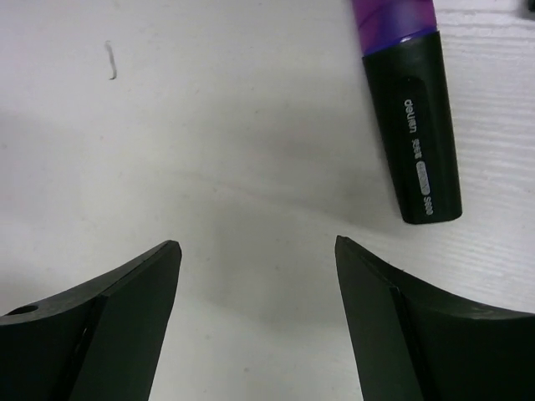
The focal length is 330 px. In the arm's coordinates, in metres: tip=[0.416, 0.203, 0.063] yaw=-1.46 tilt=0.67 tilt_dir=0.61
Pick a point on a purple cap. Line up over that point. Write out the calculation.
Purple cap: at (412, 134)
Going straight down, the gripper lands at: (279, 223)
Error right in the picture ≈ 0.060 m
Error up in the picture ≈ 0.049 m
Picture right, in the arm's axes = (cos(yaw), sin(yaw)) = (cos(-1.46), sin(-1.46)) = (0.111, -0.994)
Picture up, in the arm's axes = (-sin(yaw), cos(yaw)) = (0.994, 0.111)
Move = error right × picture right + error up × picture up = 0.060 × (0.111, -0.994) + 0.049 × (0.994, 0.111) = (0.055, -0.054) m
New position = tip + move = (0.416, 0.203) + (0.055, -0.054) = (0.471, 0.149) m
Length of the move = √(0.055² + (-0.054)²) = 0.077 m
Already lined up (within 0.02 m)? 0.077 ≥ 0.02, so no
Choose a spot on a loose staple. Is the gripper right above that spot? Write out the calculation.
Loose staple: at (112, 60)
Going straight down, the gripper lands at: (279, 223)
Error right in the picture ≈ -0.091 m
Error up in the picture ≈ 0.086 m
Picture right, in the arm's axes = (cos(yaw), sin(yaw)) = (cos(-1.46), sin(-1.46)) = (0.111, -0.994)
Picture up, in the arm's axes = (-sin(yaw), cos(yaw)) = (0.994, 0.111)
Move = error right × picture right + error up × picture up = -0.091 × (0.111, -0.994) + 0.086 × (0.994, 0.111) = (0.075, 0.100) m
New position = tip + move = (0.416, 0.203) + (0.075, 0.100) = (0.491, 0.303) m
Length of the move = √(0.075² + 0.100²) = 0.125 m
Lined up (within 0.02 m)? 0.125 ≥ 0.02, so no
